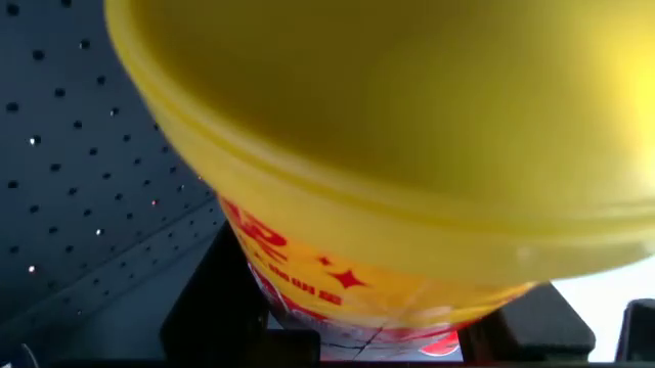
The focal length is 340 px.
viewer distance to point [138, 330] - 30.6 centimetres
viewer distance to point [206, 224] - 33.5 centimetres
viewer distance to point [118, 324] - 30.3 centimetres
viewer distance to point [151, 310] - 31.6 centimetres
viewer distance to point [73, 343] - 28.5 centimetres
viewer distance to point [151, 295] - 32.0 centimetres
